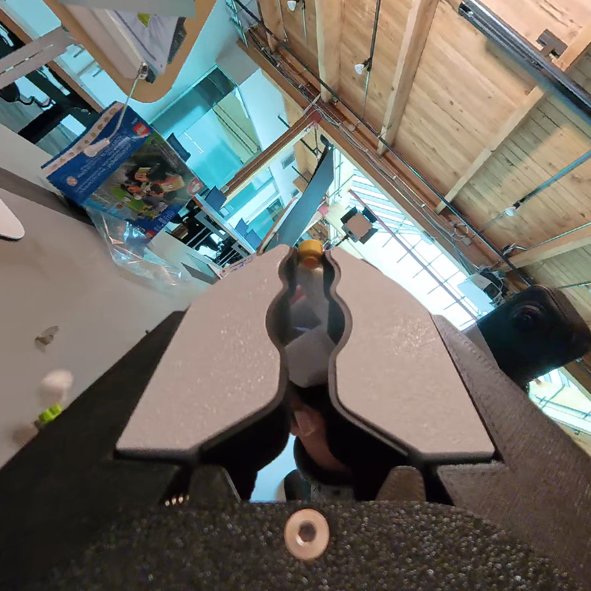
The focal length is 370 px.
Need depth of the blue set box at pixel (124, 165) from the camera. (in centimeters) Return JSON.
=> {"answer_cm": 49.9}
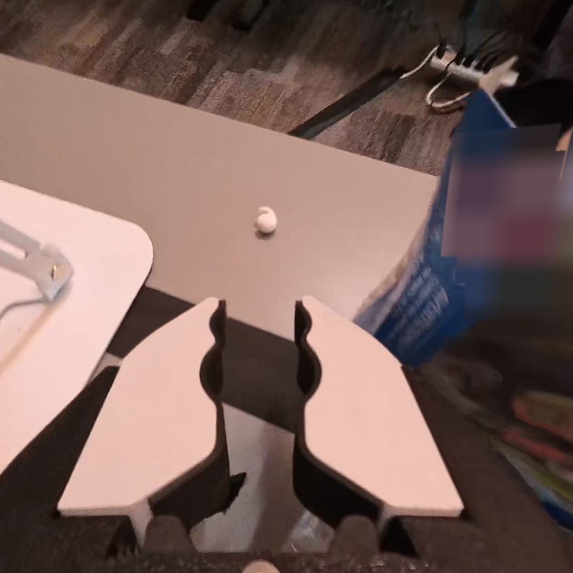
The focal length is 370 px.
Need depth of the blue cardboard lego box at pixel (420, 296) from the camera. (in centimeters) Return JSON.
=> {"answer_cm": 11.4}
